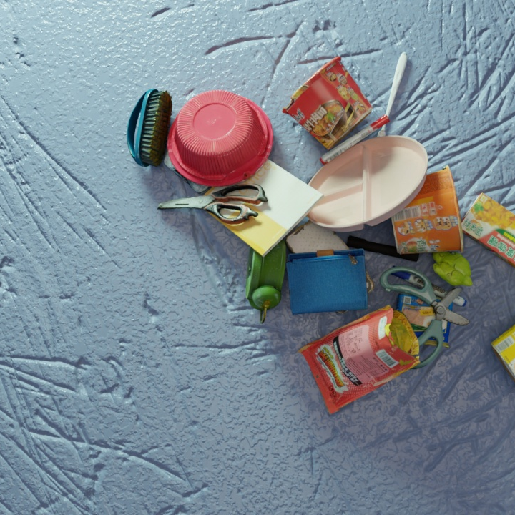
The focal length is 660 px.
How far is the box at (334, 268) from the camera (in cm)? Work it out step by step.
Edge pixels: (310, 221), (310, 313)
Actual size across the view ≈ 16.3 cm
Apparent size = 313 - 221 = 92 px
Depth = focal length · actual size / apparent size = 660 · 16.3 / 92 = 116.9 cm
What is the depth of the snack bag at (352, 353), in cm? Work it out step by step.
Edge pixels: (315, 381), (412, 329)
Actual size across the view ≈ 18.5 cm
Apparent size = √((412 - 315)² + (381 - 329)²) = 110 px
Depth = focal length · actual size / apparent size = 660 · 18.5 / 110 = 111.0 cm
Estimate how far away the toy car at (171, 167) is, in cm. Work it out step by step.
Edge pixels: (164, 157), (205, 192)
Actual size across the view ≈ 9.9 cm
Apparent size = √((205 - 164)² + (192 - 157)²) = 54 px
Depth = focal length · actual size / apparent size = 660 · 9.9 / 54 = 121.0 cm
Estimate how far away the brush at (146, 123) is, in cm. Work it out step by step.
Edge pixels: (153, 88), (143, 166)
Actual size across the view ≈ 14.2 cm
Apparent size = √((153 - 143)² + (166 - 88)²) = 79 px
Depth = focal length · actual size / apparent size = 660 · 14.2 / 79 = 118.6 cm
